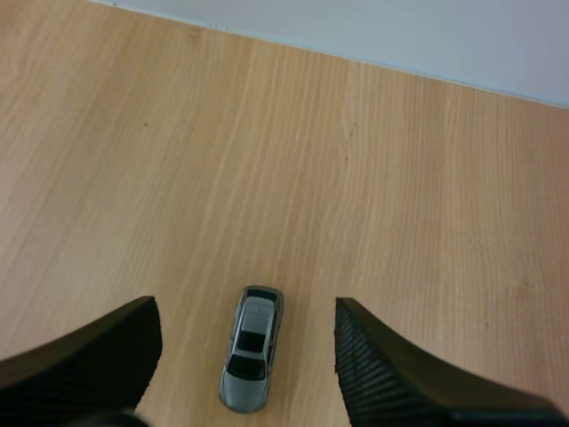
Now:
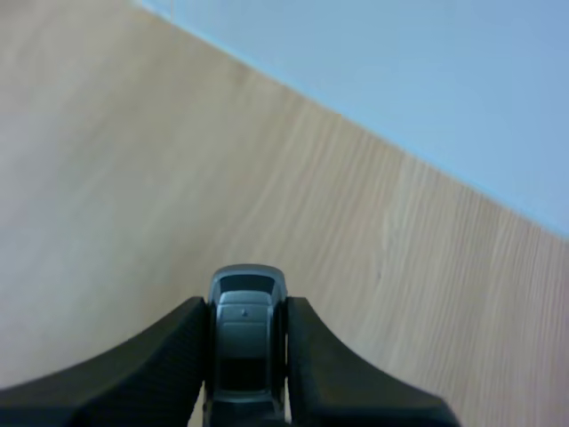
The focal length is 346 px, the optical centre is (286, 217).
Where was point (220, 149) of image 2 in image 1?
[194, 95]
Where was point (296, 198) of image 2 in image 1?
[264, 117]
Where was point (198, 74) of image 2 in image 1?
[161, 43]
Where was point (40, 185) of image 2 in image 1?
[64, 154]
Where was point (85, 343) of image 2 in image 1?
[129, 254]
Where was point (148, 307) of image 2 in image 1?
[168, 220]
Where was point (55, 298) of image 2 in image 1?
[98, 229]
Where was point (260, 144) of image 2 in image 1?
[224, 83]
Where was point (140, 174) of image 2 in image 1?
[136, 129]
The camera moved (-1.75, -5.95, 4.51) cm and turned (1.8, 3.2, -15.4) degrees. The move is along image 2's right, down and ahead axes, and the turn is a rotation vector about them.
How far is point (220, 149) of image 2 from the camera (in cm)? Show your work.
In image 1: (194, 95)
Lens distortion: small
Without the rotation = (194, 95) rotated by (-1.8, -3.2, 15.4) degrees = (209, 83)
Parallax in y = 83 - 149 = -66 px
Pixels from centre = 83 - 217 = -134 px
Depth = (focal length * move down - pixels from centre * move ahead) / parallax = (346 * (-5.95) - (-134) * 4.51) / (-66) = (-2058.7 - (-604.34)) / (-66) = -1454.36 / (-66) = 22.0 cm
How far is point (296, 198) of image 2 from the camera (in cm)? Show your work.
In image 1: (264, 117)
Lens distortion: small
Without the rotation = (264, 117) rotated by (-1.8, -3.2, 15.4) degrees = (271, 123)
Parallax in y = 123 - 198 = -75 px
Pixels from centre = 123 - 217 = -94 px
Depth = (focal length * move down - pixels from centre * move ahead) / parallax = (346 * (-5.95) - (-94) * 4.51) / (-75) = (-2058.7 - (-423.94)) / (-75) = -1634.76 / (-75) = 21.8 cm
